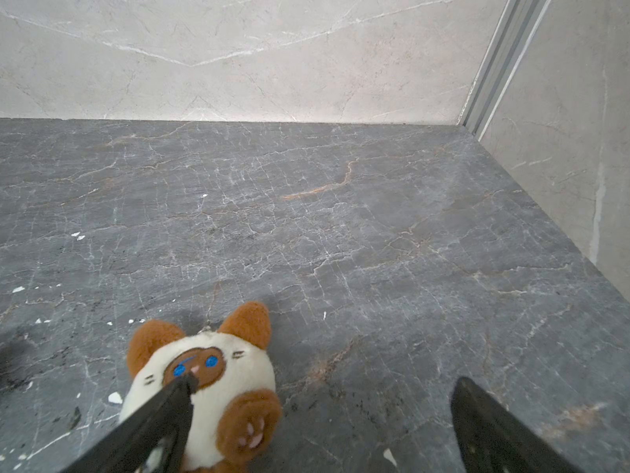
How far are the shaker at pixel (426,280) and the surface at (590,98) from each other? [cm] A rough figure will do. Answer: I don't see a shaker.
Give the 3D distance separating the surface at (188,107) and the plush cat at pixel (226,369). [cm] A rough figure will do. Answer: Best guess: 40 centimeters.
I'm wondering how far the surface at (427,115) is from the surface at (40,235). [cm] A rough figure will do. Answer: 51 centimeters or so.
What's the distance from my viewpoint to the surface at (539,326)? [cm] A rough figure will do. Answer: 19 centimeters from the camera.
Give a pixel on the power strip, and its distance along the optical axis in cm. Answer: This photo doesn't show any power strip.
